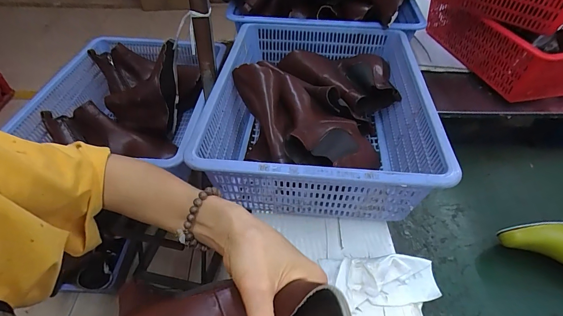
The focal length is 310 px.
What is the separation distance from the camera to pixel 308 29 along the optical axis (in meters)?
0.718

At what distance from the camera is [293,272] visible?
0.820 ft

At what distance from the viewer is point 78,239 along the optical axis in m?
0.369

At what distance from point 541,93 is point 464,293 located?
577mm

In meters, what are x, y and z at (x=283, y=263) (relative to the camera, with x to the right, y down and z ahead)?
(0.001, 0.085, 0.252)

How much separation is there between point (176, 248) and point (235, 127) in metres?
0.552

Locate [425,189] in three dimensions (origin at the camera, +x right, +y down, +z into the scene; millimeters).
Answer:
(198, 43, 430)

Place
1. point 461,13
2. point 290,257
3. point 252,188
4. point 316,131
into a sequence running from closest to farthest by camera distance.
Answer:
1. point 290,257
2. point 252,188
3. point 316,131
4. point 461,13

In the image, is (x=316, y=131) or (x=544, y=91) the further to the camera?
(x=544, y=91)

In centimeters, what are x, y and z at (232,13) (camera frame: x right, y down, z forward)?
(-11.3, -33.8, 72.8)

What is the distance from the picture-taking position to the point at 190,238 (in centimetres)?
31.3

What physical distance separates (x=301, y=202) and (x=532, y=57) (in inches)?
24.74

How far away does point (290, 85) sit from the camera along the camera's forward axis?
2.028 feet

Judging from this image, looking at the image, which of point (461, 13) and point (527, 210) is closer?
point (527, 210)

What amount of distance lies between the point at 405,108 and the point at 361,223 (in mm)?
239

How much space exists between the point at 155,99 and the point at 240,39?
0.750ft

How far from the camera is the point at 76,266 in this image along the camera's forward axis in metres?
1.006

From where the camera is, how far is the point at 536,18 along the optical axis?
2.354 ft

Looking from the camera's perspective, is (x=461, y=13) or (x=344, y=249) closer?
(x=344, y=249)

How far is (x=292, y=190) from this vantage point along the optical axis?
0.469 m

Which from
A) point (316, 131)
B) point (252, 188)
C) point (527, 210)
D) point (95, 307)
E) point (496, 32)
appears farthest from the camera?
point (95, 307)

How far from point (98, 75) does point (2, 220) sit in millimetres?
697

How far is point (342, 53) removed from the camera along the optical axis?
0.755 m
